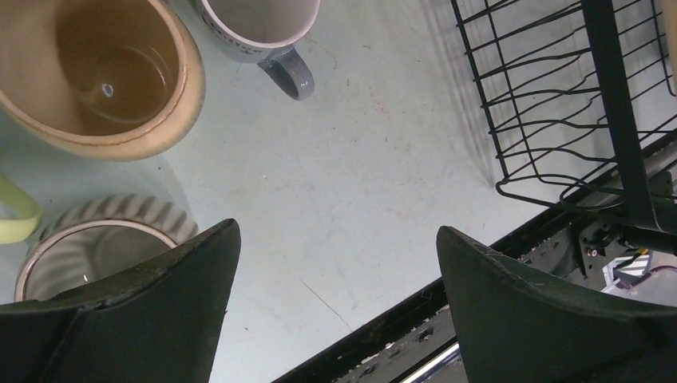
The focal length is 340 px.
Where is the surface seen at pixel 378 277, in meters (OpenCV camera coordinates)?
(0.038, 0.083, 0.337)

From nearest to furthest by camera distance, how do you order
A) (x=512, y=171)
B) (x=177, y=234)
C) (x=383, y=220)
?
(x=177, y=234), (x=383, y=220), (x=512, y=171)

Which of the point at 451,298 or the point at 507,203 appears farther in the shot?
the point at 507,203

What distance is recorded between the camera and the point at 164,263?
3.81 inches

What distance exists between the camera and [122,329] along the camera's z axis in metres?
0.071

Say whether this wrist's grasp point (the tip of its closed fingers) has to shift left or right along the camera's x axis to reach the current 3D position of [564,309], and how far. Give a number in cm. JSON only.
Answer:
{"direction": "right", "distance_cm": 4.4}

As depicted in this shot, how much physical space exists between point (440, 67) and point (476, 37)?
0.169 feet

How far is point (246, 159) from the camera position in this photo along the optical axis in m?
0.278

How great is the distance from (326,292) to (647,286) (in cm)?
50.3

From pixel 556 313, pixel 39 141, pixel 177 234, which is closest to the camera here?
pixel 556 313

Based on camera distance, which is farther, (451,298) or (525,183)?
(525,183)

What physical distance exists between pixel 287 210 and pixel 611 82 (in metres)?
0.242

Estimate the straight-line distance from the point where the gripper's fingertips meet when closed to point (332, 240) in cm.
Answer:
16.7

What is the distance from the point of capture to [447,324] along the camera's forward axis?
0.374 metres

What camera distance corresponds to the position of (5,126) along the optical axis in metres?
0.220

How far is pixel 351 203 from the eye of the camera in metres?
0.317

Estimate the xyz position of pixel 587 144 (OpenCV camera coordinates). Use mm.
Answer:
(309, -61, 425)

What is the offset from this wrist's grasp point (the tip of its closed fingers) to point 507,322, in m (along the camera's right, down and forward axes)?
(0.044, 0.015, -0.063)

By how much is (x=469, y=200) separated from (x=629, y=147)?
16.3cm

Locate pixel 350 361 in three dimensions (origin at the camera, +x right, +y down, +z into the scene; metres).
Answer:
(0.010, 0.167, 0.338)

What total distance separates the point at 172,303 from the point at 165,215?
0.134 meters

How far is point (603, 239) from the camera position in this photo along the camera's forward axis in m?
0.445

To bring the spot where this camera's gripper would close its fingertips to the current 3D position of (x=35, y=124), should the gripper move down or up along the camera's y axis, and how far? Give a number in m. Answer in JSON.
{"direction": "up", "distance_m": 0.049}

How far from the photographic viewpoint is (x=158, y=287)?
0.084 metres

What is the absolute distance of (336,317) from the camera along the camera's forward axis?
32.4 cm

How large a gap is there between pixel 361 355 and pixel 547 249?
0.862 ft

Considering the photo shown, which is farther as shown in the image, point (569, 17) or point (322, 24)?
point (569, 17)
